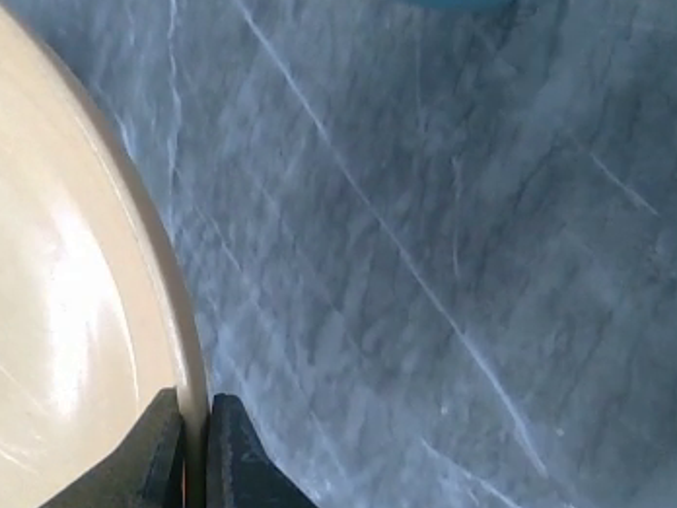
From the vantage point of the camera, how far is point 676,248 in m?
0.254

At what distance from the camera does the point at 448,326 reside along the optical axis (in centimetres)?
29.7

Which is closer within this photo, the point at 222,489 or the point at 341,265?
the point at 222,489

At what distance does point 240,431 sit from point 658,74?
206 millimetres

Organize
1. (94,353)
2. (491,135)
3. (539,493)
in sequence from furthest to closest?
(491,135) → (539,493) → (94,353)

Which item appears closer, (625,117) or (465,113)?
(625,117)

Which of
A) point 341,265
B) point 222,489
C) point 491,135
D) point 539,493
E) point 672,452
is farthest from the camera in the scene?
point 341,265

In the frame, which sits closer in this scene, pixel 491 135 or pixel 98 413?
pixel 98 413

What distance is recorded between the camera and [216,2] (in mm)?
386

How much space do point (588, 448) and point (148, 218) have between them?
193mm

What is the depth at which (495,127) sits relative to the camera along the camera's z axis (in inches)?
11.56

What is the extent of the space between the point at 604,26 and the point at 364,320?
0.448 feet

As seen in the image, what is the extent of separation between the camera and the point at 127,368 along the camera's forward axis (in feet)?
0.508

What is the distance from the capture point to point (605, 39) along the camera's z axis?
0.896 feet

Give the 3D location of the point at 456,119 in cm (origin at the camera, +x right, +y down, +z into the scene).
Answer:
(4.4, -5.0, 30.3)

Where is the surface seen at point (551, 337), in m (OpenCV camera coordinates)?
(0.073, 0.030, 0.274)

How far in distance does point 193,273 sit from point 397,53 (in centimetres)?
14.6

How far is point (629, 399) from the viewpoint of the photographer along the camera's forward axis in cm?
25.7

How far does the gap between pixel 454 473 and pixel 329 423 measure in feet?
0.196

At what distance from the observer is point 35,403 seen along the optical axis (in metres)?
0.168

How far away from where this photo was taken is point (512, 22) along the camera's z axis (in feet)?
0.963

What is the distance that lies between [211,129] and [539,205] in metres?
0.174

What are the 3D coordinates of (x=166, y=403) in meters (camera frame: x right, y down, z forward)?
(-0.029, 0.026, 0.127)
